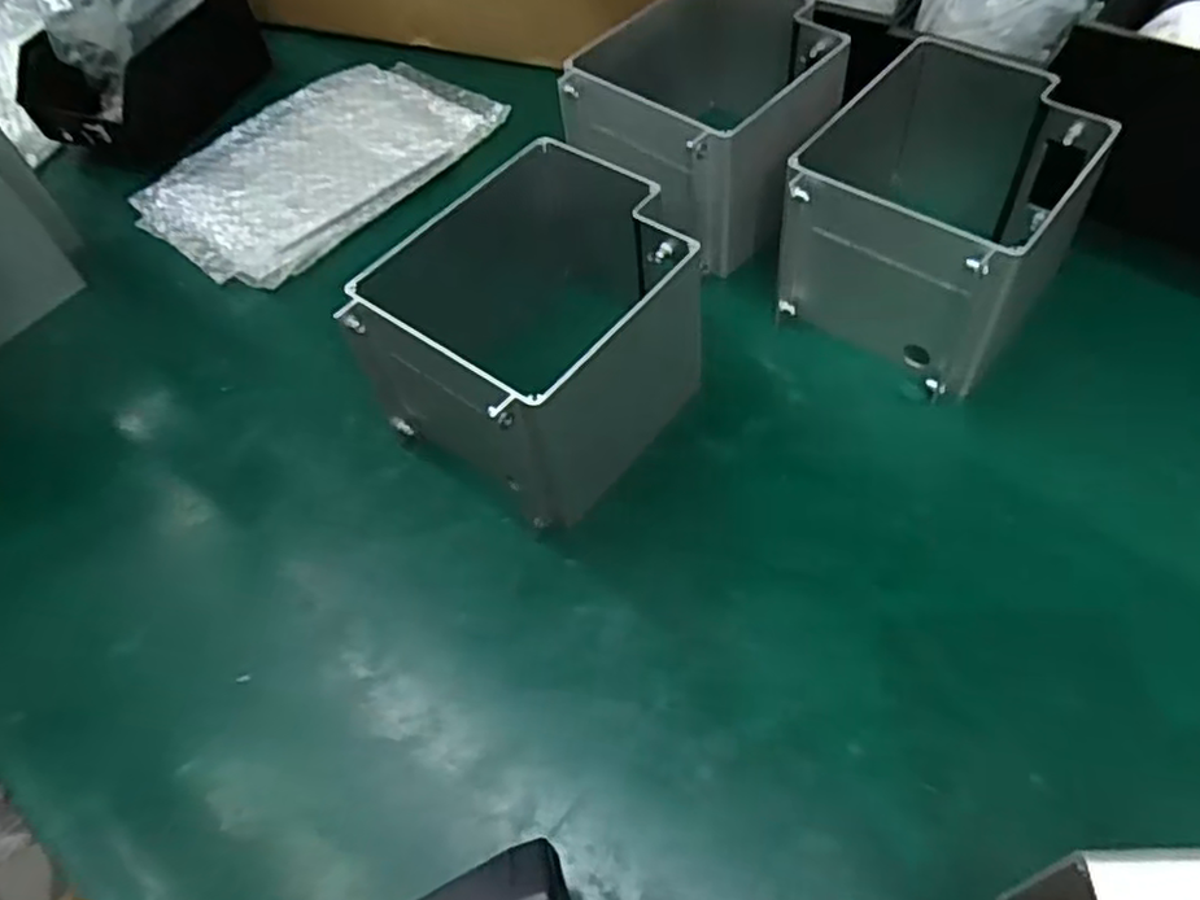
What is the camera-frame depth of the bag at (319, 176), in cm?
63.2
